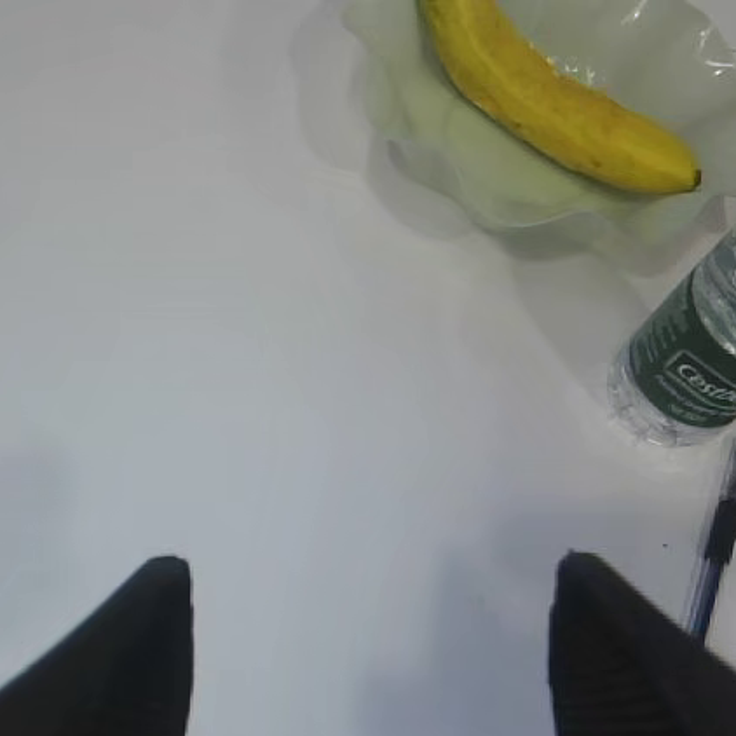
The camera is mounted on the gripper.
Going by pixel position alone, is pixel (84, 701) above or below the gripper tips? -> Below
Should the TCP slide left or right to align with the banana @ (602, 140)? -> Right
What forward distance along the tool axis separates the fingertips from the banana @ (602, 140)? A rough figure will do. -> Roughly 37cm
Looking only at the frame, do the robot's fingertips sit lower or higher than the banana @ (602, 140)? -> Lower
